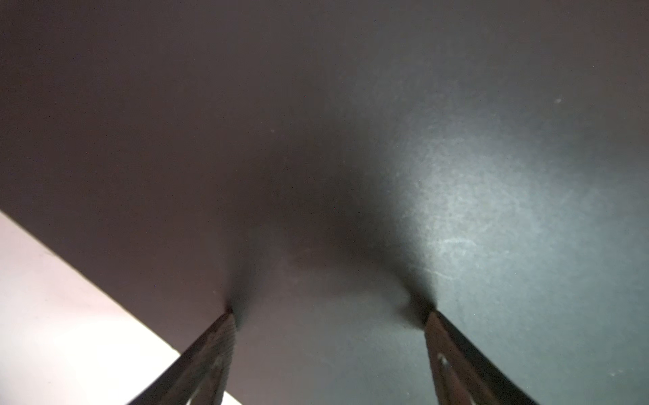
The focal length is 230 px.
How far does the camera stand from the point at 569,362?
0.107 metres

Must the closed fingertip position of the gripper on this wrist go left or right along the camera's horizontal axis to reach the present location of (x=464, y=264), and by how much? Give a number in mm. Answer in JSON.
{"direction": "right", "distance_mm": 53}

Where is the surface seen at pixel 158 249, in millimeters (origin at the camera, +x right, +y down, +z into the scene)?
(-60, 17, 81)

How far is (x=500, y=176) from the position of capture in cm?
7.0

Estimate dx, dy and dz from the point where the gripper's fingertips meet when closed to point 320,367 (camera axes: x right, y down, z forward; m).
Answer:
(-0.002, 0.024, 0.014)

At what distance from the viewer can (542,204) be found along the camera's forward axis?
0.240ft

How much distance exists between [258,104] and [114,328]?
11.2cm

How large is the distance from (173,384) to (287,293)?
0.133ft

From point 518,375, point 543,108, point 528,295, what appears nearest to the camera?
point 543,108

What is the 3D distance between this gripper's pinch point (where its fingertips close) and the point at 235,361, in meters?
0.048

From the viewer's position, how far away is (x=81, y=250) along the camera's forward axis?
81 millimetres

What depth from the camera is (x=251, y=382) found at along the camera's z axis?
0.370 ft

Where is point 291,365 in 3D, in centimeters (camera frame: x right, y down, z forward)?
(-1.6, 7.4, 10.8)

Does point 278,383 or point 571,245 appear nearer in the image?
point 571,245

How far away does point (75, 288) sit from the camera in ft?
0.292

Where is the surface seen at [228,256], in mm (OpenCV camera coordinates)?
(-35, 19, 83)

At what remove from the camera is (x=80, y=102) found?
62 mm

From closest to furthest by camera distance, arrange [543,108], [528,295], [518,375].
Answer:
1. [543,108]
2. [528,295]
3. [518,375]

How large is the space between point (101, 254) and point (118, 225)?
1.6 centimetres

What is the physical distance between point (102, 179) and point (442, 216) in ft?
0.360

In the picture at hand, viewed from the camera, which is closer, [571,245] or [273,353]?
[571,245]

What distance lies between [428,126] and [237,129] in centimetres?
5.4

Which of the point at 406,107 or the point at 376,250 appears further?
the point at 376,250

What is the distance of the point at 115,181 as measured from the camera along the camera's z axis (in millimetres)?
71

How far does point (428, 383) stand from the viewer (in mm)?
114

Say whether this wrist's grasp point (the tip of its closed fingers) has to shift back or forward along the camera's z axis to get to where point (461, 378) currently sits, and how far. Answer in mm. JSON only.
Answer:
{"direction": "back", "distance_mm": 23}

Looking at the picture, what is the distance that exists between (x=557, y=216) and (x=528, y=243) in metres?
0.012
